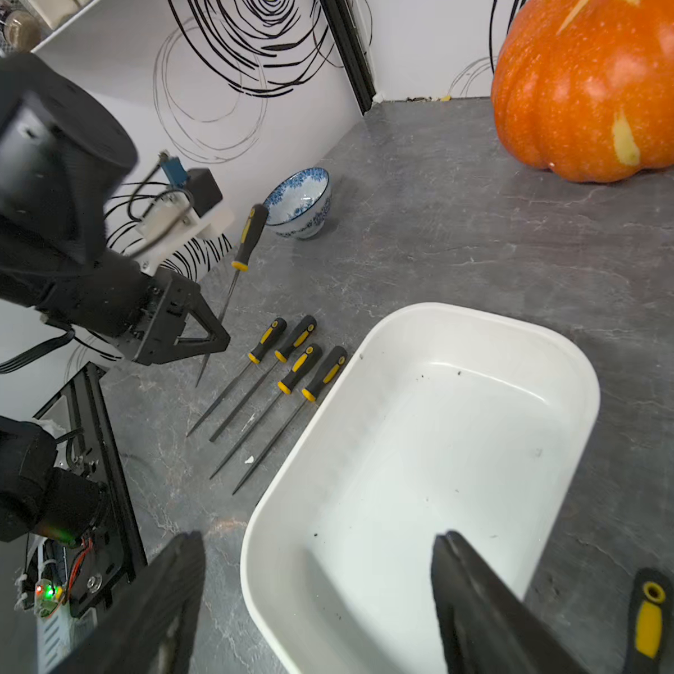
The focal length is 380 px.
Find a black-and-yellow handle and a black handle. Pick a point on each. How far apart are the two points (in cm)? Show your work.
Black-and-yellow handle: pixel (651, 593), depth ~ 20.1 cm
Black handle: pixel (277, 328), depth ~ 46.6 cm
Difference in the image plane ~ 26.6 cm
Depth difference = 46.6 - 20.1 = 26.5 cm
Distance = sqrt(difference in the image plane**2 + depth difference**2) = sqrt(26.6**2 + 26.5**2) = 37.5 cm
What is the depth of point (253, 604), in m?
0.235
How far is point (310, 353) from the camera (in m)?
0.415
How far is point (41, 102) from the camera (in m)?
0.174
